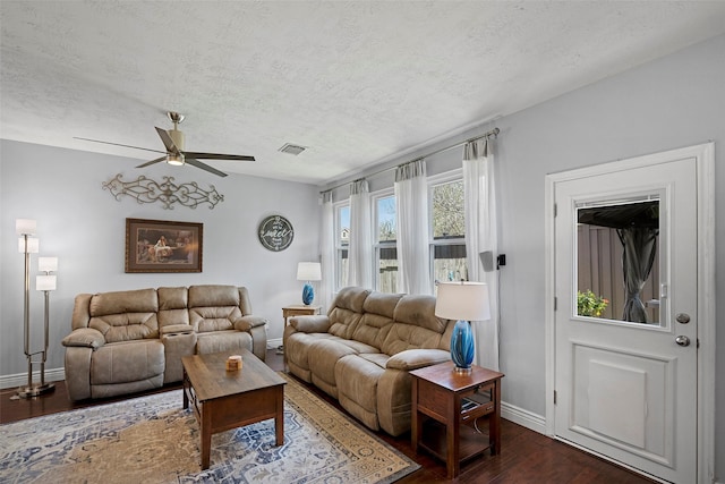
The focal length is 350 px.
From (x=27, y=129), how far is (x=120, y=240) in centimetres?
151

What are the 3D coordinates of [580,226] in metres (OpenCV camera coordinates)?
(1.68, -0.12, 2.66)

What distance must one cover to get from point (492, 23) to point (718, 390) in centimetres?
245

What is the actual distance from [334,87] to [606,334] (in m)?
2.71

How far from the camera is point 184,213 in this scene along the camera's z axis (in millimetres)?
4969

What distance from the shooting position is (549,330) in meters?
2.77

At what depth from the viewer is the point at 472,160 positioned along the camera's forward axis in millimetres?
3295

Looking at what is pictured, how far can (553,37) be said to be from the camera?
2045mm

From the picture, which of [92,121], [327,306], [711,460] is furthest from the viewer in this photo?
[327,306]

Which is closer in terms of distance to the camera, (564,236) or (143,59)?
(143,59)

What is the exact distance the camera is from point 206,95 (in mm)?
2805

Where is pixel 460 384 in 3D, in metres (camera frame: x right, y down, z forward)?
(0.65, 0.95, 2.30)

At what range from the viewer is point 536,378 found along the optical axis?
9.38 feet

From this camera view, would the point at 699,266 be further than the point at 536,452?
No

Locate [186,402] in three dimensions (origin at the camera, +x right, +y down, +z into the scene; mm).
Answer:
(-1638, 1496, 3215)

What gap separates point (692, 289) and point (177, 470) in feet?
11.2

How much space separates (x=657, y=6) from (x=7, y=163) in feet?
19.4

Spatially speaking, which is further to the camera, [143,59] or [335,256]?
[335,256]

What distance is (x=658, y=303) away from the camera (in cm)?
225

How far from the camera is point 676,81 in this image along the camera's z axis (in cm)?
218

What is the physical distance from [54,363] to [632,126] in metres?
6.18

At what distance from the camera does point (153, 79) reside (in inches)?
99.7

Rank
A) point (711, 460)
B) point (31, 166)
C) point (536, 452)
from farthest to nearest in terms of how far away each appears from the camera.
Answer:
point (31, 166)
point (536, 452)
point (711, 460)
